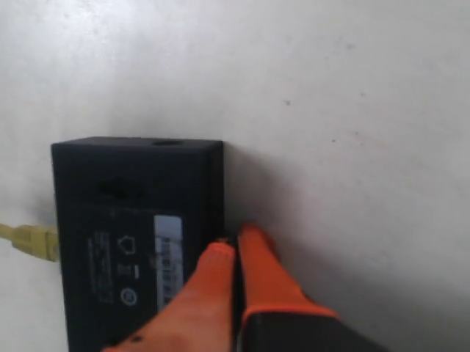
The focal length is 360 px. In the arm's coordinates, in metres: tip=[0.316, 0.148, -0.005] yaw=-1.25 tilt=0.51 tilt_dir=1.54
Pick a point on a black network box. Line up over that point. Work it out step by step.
Black network box: pixel (139, 201)
Where the gripper would land: (250, 252)
Offset right in the picture ≈ -0.027 m
Offset up in the picture ≈ 0.021 m
Picture right, in the arm's axes = (cos(yaw), sin(yaw)) = (cos(-1.25), sin(-1.25)) = (0.315, -0.949)
Picture up, in the arm's axes = (-sin(yaw), cos(yaw)) = (0.949, 0.315)
Move = offset right × picture right + offset up × picture up = -0.027 × (0.315, -0.949) + 0.021 × (0.949, 0.315) = (0.011, 0.032) m
Goal = tip + move = (0.316, 0.148) + (0.011, 0.032) = (0.327, 0.180) m
Length of the move = √(0.011² + 0.032²) = 0.034 m
Lined up to begin with (within 0.02 m)? 0.034 ≥ 0.02, so no
